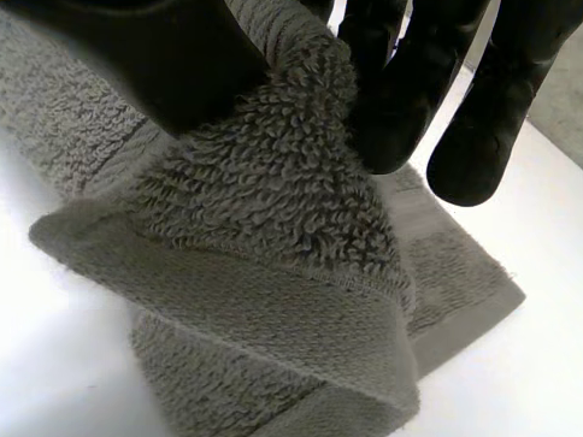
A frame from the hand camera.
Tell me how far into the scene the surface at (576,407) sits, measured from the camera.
Somewhere near 10.1 inches.
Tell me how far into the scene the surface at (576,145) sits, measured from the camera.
Somewhere near 22.4 inches.
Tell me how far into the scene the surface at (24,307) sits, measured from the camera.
Somewhere near 7.1 inches.
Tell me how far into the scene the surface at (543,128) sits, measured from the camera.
Somewhere near 23.2 inches.
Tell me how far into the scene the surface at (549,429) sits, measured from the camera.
Somewhere near 9.3 inches.
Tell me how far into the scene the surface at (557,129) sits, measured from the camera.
Somewhere near 22.8 inches.
